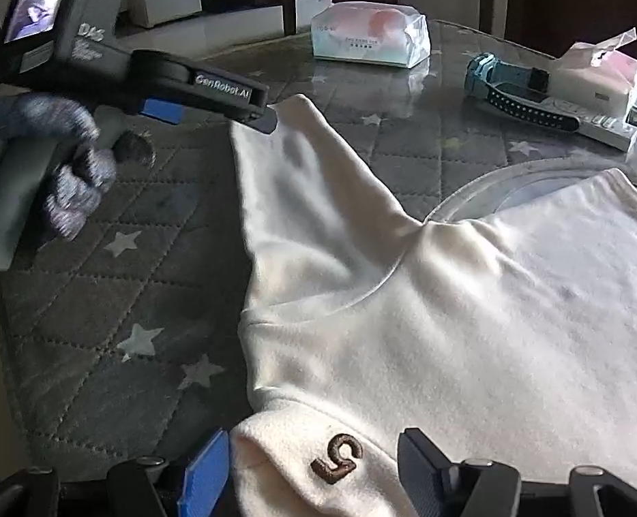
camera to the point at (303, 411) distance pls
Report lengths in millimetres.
About 190 mm.
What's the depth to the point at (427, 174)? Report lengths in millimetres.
That's 368 mm.
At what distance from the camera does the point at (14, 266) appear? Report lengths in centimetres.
Somewhere near 24.9 cm.
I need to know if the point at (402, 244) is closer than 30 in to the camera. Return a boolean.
True
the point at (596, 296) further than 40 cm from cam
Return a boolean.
False
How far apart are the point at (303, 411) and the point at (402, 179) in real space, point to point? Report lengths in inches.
Looks like 8.6 in.
